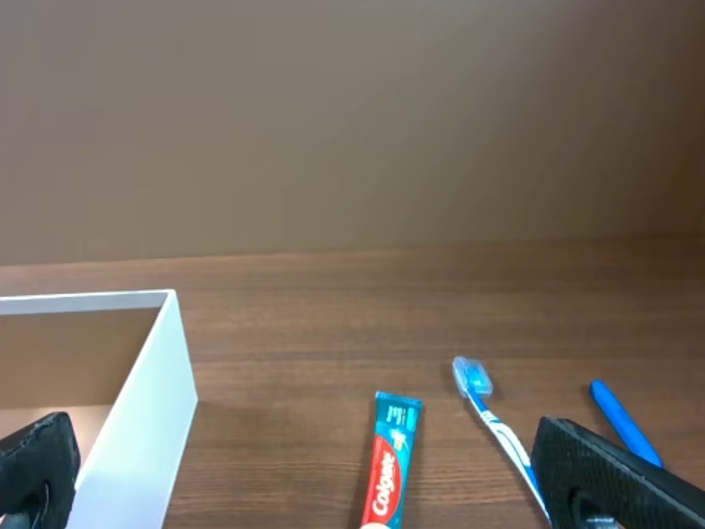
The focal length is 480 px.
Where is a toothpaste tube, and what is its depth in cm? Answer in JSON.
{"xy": [398, 409], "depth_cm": 34.8}
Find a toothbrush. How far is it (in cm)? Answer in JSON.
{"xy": [470, 375], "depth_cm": 37.6}
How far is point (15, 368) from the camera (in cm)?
36.0
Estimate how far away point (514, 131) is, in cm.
56.9
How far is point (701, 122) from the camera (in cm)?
56.9
